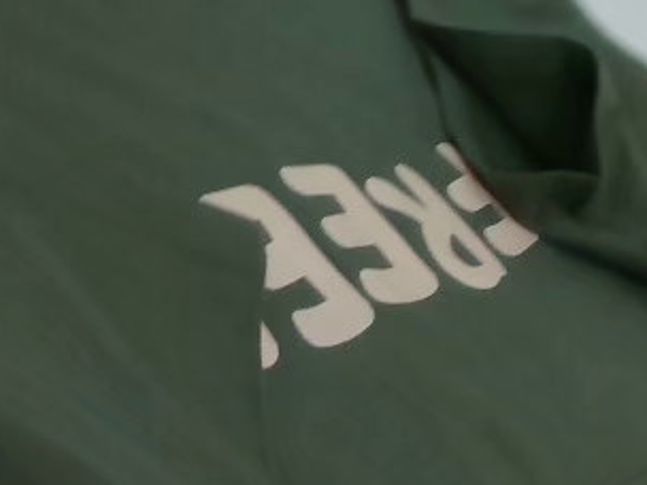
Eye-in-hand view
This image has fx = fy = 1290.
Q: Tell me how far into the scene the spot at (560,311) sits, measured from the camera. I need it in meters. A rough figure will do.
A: Around 0.42 m
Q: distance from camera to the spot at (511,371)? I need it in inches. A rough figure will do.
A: Around 15 in
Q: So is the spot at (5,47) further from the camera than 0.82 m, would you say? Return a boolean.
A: False
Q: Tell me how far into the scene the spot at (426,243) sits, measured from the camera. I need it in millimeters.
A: Around 400 mm
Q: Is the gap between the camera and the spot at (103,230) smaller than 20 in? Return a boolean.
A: True
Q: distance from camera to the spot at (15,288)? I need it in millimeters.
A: Around 277 mm
